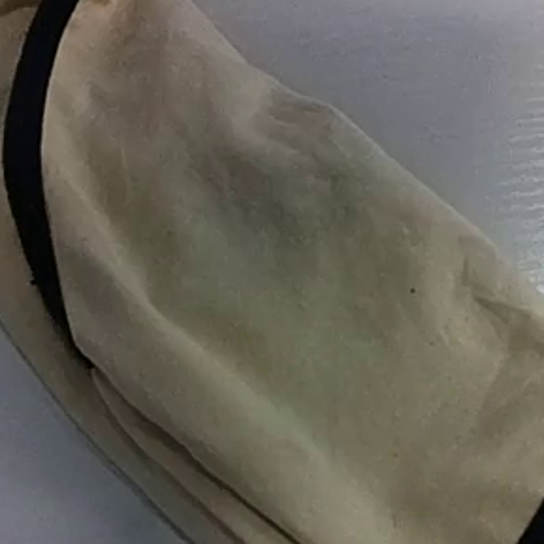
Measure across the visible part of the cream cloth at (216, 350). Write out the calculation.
Physical size ~ 8.4 cm
Opposite edges: (111, 458), (398, 165)
Size in the image = sqrt((398 - 111)**2 + (458 - 165)**2) = 410 px
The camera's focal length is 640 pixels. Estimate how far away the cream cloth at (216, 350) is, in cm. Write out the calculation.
Distance from the camera = focal length * physical size / size in the image = 640 * 8.4 / 410 = 13.1 cm
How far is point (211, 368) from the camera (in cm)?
11.7
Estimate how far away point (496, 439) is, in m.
0.115
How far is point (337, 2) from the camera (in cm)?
15.4
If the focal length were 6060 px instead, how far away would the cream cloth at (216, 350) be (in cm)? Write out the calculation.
Distance from the camera = focal length * physical size / size in the image = 6060 * 8.4 / 410 = 124.2 cm
